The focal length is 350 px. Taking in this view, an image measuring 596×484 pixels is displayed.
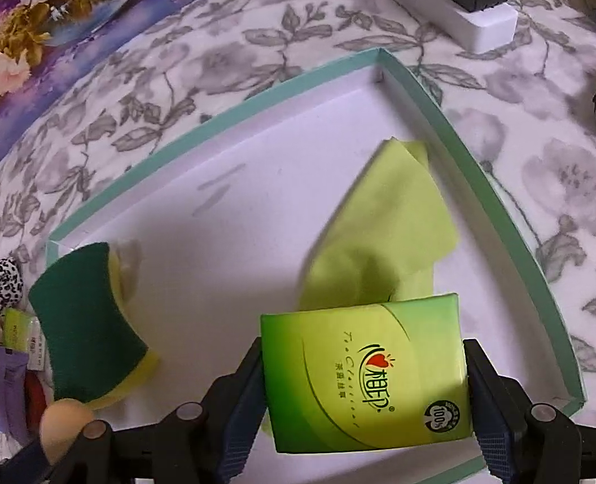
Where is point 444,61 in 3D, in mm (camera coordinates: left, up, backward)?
(-98, 130, -206)

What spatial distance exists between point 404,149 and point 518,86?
0.345 ft

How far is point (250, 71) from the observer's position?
25.2cm

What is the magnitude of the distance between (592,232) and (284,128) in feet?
0.658

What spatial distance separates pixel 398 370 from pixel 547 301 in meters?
0.086

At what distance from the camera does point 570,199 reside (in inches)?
5.99

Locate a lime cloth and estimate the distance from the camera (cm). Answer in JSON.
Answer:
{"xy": [385, 233], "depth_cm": 15.7}

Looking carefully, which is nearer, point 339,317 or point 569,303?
point 339,317

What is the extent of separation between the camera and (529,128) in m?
0.173

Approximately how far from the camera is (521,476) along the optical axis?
0.165 feet

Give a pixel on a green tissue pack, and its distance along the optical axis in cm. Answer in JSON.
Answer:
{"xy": [365, 374], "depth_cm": 9.3}

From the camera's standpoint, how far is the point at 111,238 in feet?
0.781

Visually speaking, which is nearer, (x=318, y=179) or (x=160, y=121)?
(x=318, y=179)

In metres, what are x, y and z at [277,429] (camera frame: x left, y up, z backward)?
(0.008, -0.056, -0.094)

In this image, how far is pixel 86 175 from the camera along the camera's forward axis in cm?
28.0

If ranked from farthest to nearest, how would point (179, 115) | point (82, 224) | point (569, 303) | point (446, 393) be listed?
point (179, 115), point (82, 224), point (569, 303), point (446, 393)

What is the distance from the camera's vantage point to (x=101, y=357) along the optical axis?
0.578 ft

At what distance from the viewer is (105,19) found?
315mm
